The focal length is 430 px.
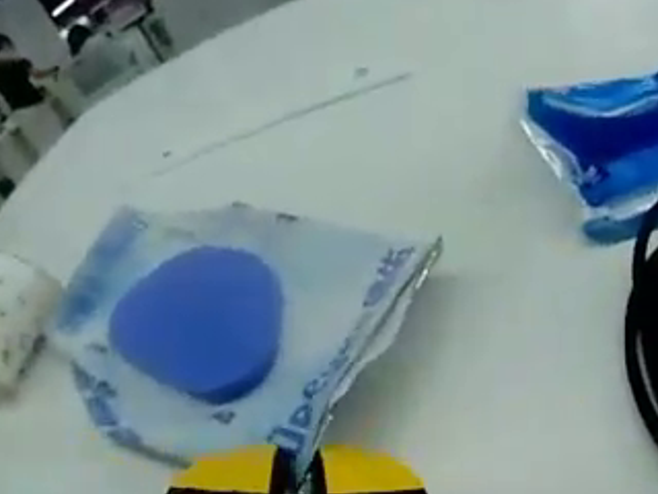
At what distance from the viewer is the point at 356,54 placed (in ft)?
1.278

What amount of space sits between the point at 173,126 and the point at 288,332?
0.372 metres

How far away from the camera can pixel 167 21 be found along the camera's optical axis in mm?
981

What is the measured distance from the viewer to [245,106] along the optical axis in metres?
0.402

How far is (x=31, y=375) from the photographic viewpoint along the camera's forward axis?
0.230 m

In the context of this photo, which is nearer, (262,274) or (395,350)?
(395,350)

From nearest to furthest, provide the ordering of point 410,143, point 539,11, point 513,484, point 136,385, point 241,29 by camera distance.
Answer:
point 513,484 → point 136,385 → point 410,143 → point 539,11 → point 241,29

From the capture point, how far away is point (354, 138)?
272 mm

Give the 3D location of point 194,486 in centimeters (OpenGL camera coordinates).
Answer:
(-2.8, -5.3, -8.2)

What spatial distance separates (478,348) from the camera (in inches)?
5.49

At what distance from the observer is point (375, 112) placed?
288 mm

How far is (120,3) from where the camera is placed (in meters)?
2.749

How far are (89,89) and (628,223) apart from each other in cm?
312.7

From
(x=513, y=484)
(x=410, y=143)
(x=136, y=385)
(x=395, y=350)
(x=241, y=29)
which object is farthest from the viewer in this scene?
(x=241, y=29)

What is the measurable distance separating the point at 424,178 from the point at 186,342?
0.140 metres

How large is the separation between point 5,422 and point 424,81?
1.224 ft

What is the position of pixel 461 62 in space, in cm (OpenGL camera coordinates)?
(10.2, 13.7, -29.5)

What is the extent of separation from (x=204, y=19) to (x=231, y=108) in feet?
2.484

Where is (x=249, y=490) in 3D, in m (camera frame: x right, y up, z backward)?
(-0.016, -0.053, -0.083)

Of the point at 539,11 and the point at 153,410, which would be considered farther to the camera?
the point at 539,11

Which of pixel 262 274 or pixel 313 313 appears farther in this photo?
pixel 262 274

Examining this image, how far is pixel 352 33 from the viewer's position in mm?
447

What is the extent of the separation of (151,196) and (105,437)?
0.724 ft
